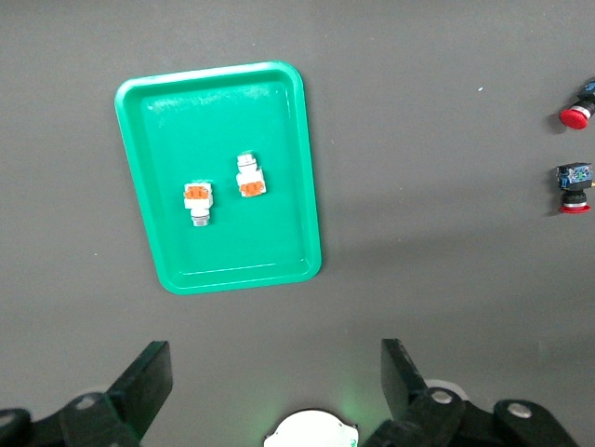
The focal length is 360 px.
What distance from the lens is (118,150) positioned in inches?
21.38

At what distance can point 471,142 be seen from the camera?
0.553 metres

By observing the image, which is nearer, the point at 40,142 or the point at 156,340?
the point at 40,142

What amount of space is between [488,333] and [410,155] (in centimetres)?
36.9

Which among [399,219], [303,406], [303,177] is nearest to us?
[303,177]

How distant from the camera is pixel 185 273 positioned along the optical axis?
60.3 cm

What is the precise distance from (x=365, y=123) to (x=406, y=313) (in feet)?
1.107

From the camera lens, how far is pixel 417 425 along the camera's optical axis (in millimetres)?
89

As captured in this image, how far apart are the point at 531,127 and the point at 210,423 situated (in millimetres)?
774

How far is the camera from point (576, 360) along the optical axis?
68.3cm

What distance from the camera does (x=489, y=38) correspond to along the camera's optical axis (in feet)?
1.674

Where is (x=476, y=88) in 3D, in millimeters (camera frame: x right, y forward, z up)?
(261, 530, 205)

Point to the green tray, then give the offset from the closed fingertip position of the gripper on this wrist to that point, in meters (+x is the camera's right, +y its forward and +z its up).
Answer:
(242, 243), offset (-0.085, 0.428, 0.036)

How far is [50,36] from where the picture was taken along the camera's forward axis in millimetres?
494

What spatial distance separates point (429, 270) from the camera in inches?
24.27

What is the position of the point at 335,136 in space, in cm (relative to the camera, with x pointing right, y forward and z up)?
(5.3, 54.5, 13.8)

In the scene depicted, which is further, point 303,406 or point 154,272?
point 303,406

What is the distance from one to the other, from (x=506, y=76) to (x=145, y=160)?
54.9 centimetres
